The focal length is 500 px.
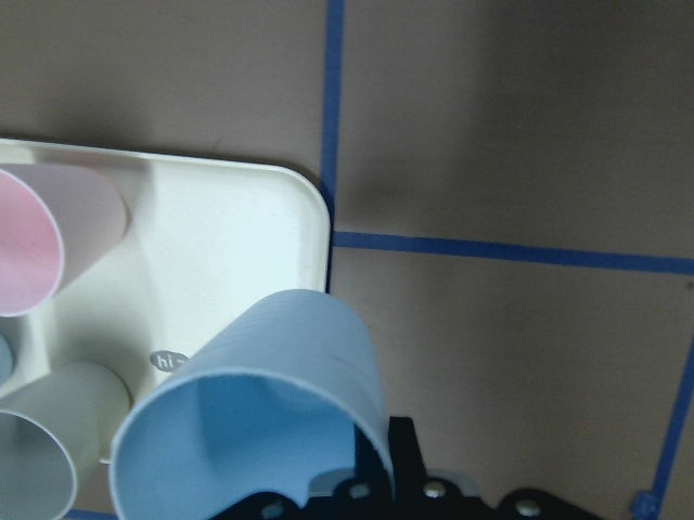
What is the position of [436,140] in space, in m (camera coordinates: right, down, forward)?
(0.047, -0.066, 0.277)

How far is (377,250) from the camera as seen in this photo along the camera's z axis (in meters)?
0.296

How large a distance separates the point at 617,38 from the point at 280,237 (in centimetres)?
20.9

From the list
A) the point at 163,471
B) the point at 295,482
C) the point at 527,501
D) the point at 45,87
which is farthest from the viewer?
the point at 45,87

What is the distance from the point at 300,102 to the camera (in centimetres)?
27.8

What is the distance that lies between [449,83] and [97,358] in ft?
0.913

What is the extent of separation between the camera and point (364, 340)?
0.584 feet

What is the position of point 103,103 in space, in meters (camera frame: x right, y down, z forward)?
(-0.142, -0.089, 0.286)

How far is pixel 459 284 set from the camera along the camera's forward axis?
0.979 feet

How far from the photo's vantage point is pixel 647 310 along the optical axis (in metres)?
0.294

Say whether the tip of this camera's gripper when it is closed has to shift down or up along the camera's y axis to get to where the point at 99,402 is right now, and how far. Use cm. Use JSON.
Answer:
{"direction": "down", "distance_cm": 2.9}

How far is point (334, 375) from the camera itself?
0.430ft

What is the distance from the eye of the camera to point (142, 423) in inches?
5.51

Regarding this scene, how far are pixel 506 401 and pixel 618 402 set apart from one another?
0.223 ft

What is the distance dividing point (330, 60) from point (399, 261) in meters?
0.119

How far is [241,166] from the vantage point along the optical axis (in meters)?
0.287

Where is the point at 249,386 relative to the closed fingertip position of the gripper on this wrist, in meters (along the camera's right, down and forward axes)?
(-0.052, -0.008, 0.039)

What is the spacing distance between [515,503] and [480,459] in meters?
0.243

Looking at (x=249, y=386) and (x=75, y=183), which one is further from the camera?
(x=75, y=183)

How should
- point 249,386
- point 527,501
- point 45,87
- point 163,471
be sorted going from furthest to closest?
point 45,87 → point 249,386 → point 163,471 → point 527,501

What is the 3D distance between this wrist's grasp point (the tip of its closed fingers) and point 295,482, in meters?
0.037

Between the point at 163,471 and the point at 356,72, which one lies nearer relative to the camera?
the point at 163,471

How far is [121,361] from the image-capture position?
0.329 metres

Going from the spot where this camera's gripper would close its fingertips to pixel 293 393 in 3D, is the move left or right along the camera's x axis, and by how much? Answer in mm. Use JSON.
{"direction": "left", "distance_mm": 36}

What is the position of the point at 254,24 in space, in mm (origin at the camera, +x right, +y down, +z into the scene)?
(-52, -126, 269)

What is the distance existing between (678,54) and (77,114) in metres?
0.329

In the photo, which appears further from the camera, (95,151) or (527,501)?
(95,151)
